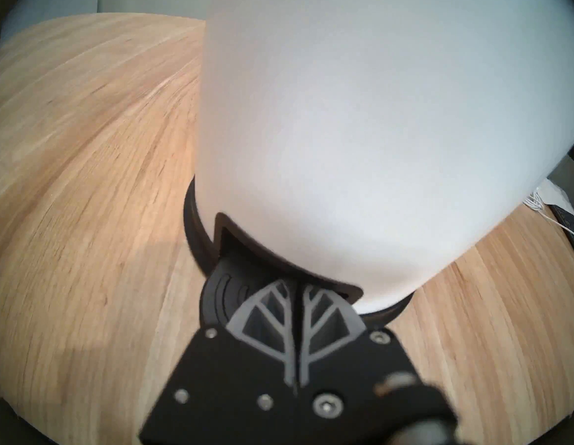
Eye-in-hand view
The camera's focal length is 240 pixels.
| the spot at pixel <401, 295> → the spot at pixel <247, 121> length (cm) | 10.7 |
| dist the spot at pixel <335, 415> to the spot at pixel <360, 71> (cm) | 7.7 |
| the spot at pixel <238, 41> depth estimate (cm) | 6.1 |
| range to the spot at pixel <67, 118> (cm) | 18.2 |
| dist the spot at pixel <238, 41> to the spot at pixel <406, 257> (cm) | 8.7 |
